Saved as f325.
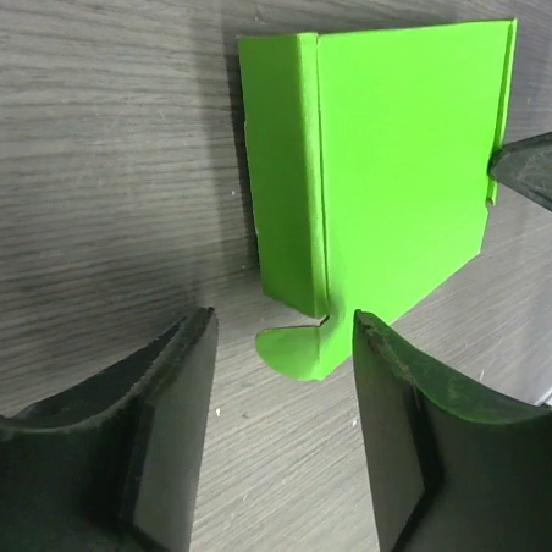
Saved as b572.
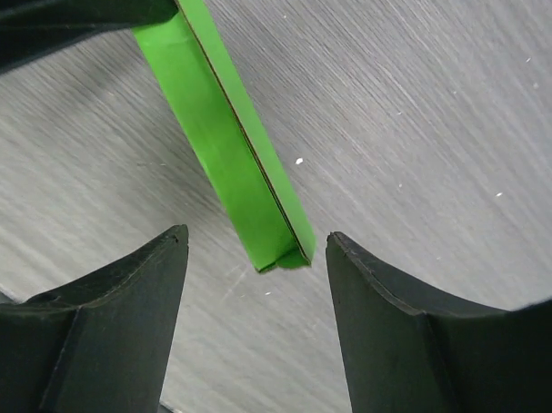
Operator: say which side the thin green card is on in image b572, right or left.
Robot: left
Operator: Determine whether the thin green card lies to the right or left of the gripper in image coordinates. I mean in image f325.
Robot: right
